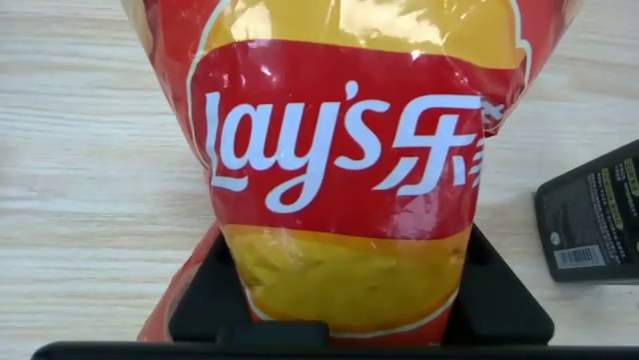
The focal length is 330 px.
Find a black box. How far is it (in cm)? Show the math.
Pixel: (594, 225)
Edges: (586, 163), (586, 281)
Apparent span = 281 - 163 = 118 px
Physical span ~ 6.6 cm
Depth = focal length * physical span / apparent span = 330 * 6.6 / 118 = 18.5 cm
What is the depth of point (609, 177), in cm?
16.6
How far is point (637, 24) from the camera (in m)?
0.269
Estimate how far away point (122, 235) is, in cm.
20.6
